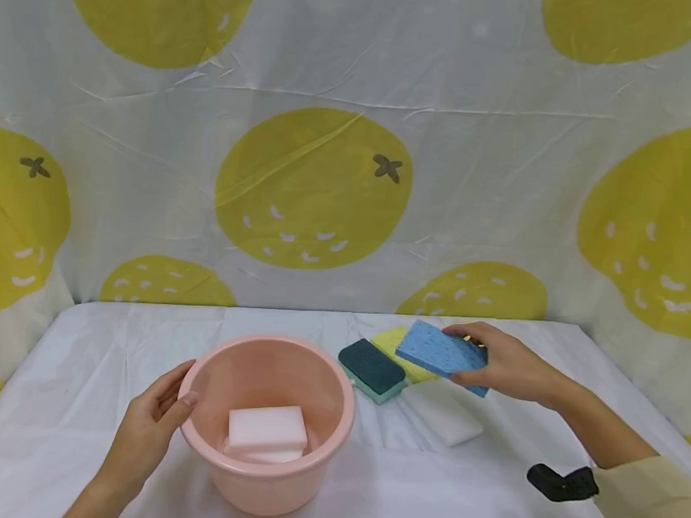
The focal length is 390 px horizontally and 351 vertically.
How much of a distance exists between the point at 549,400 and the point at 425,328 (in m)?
0.166

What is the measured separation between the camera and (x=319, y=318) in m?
0.776

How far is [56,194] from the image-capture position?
0.608m

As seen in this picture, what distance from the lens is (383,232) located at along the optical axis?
722mm

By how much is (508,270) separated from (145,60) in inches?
28.47

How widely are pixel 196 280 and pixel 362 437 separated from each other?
41.3cm

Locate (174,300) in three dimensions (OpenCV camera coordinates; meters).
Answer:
(-0.347, 0.095, 0.750)

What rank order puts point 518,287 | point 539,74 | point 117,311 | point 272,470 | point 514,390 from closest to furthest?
point 272,470 → point 514,390 → point 539,74 → point 117,311 → point 518,287

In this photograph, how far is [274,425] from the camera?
51.6 centimetres

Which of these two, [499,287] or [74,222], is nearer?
[74,222]

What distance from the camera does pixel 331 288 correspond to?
30.58 inches

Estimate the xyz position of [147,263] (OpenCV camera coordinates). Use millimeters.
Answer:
(-377, 10, 692)

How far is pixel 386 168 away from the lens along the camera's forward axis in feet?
2.116

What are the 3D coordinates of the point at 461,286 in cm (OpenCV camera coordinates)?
(21.1, 5.7, 79.6)

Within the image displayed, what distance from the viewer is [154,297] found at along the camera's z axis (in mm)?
744

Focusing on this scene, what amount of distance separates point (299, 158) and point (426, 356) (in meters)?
0.369

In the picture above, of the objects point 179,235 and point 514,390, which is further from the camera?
point 179,235

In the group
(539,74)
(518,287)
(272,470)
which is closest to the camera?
(272,470)

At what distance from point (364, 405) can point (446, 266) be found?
1.038 ft

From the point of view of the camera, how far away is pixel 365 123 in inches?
23.74

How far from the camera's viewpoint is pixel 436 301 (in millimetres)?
801

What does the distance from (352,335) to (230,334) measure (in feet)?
0.750
